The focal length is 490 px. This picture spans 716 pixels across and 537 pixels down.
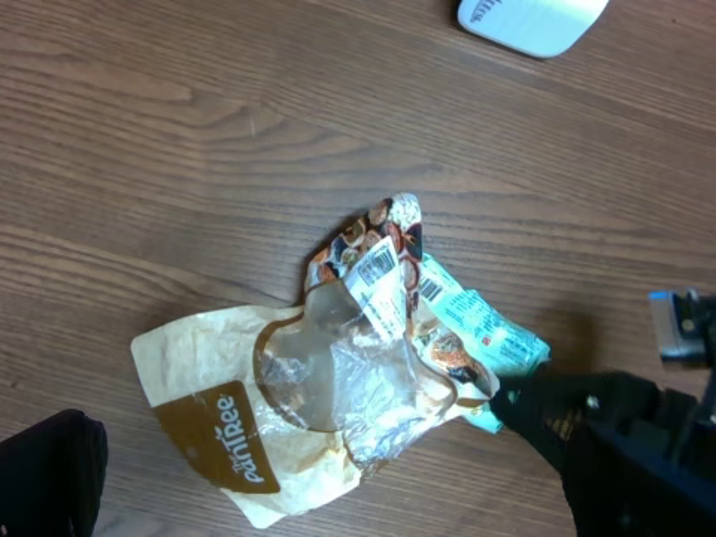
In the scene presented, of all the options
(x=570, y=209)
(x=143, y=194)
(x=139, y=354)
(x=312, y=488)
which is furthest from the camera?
(x=570, y=209)

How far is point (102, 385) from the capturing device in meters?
0.302

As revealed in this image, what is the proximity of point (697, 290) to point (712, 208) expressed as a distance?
69mm

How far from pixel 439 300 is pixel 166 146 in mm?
211

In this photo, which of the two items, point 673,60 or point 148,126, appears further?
point 673,60

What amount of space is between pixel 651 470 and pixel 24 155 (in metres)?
0.361

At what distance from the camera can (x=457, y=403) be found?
31.5 cm

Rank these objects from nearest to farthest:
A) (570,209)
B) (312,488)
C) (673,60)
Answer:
(312,488)
(570,209)
(673,60)

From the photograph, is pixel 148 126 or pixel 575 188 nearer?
pixel 148 126

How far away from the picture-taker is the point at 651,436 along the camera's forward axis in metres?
0.243

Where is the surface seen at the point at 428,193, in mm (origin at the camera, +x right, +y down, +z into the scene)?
(51, -55, 357)

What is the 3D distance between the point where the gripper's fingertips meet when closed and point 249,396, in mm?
194

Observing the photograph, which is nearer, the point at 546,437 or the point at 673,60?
the point at 546,437

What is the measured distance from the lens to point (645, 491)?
7.5 centimetres

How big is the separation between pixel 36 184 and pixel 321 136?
0.191 m

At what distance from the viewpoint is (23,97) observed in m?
0.304

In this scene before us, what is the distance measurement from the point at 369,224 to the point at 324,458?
14.6 centimetres

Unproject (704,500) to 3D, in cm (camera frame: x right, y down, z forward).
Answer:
(4.6, 3.1, 6.6)

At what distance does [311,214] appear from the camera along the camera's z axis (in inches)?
13.28

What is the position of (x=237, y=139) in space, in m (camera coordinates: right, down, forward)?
(-0.083, -0.089, 0.331)

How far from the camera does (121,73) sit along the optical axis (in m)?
0.318

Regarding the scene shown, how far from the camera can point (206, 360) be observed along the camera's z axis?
0.282 m

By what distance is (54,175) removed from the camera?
0.999 ft

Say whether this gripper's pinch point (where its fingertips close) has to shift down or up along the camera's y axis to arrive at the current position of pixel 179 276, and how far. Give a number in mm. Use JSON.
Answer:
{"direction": "up", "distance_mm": 29}

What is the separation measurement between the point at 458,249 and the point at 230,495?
0.740 ft

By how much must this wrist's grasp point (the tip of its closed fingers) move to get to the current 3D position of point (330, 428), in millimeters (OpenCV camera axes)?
(-10, 58, 183)

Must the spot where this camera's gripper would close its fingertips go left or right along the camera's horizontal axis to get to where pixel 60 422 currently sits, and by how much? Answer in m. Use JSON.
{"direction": "left", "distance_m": 0.047}
